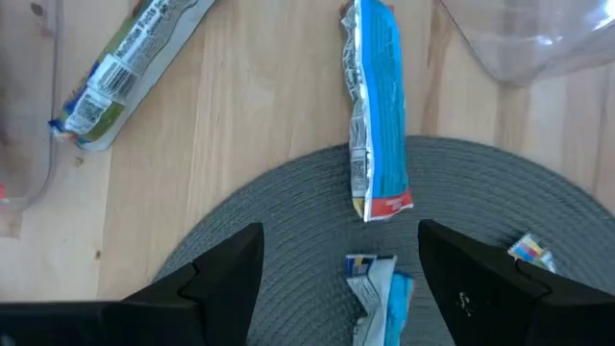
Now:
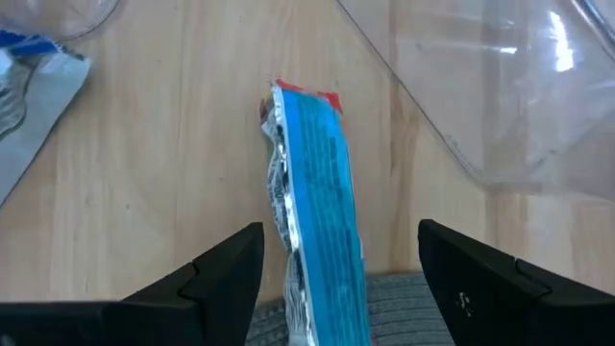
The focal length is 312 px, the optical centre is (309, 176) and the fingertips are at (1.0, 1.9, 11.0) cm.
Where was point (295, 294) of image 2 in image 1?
[359, 122]
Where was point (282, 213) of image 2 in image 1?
[353, 76]
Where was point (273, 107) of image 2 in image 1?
[352, 5]
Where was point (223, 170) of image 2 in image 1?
[311, 51]
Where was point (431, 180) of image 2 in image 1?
[457, 73]
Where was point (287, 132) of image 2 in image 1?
[361, 19]
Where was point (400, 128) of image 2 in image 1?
[437, 37]
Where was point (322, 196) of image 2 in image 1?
[381, 63]
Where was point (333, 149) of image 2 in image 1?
[390, 35]
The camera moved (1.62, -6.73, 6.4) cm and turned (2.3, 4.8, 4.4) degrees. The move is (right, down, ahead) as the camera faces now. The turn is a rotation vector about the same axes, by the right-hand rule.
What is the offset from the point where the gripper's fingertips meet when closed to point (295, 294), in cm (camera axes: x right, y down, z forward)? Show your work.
Same point in image 1: (359, 122)
Lens distortion: small
Corrected for the turn = (359, 122) rotated by (-2.3, -4.8, -4.4) degrees = (329, 133)
Shift in y = 133 - 294 = -161 px
Pixels from centre = 133 - 176 = -43 px
Depth = (focal length * move down - pixels from centre * move ahead) / shift = (312 * (-6.73) - (-43) * 6.4) / (-161) = (-2099.76 - (-275.2)) / (-161) = -1824.56 / (-161) = 11.3 cm
Right of the camera = (x - centre x) * depth / focal length = (295 - 309) * 11.3 / 312 = -0.5 cm
Down from the camera = (y - centre y) * depth / focal length = (294 - 176) * 11.3 / 312 = 4.3 cm
Offset = (right, down, depth) - fingertips = (-0.5, 4.3, 11.3) - (1.0, 1.9, 11.0) = (-1.5, 2.4, 0.3) cm
Between the fingers? no
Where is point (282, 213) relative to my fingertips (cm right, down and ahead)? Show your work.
Same point in image 1: (353, 76)
Lens distortion: small
Corrected for the turn = (353, 76) rotated by (-2.3, -4.8, -4.4) degrees = (319, 88)
Shift in y = 88 - 213 = -125 px
Pixels from centre = 88 - 176 = -88 px
Depth = (focal length * move down - pixels from centre * move ahead) / shift = (312 * (-6.73) - (-88) * 6.4) / (-125) = (-2099.76 - (-563.2)) / (-125) = -1536.56 / (-125) = 12.3 cm
Right of the camera = (x - centre x) * depth / focal length = (282 - 309) * 12.3 / 312 = -1.1 cm
Down from the camera = (y - centre y) * depth / focal length = (213 - 176) * 12.3 / 312 = 1.5 cm
Offset = (right, down, depth) - fingertips = (-1.1, 1.5, 12.3) - (1.0, 1.9, 11.0) = (-2.1, -0.4, 1.3) cm
Between the fingers? maybe
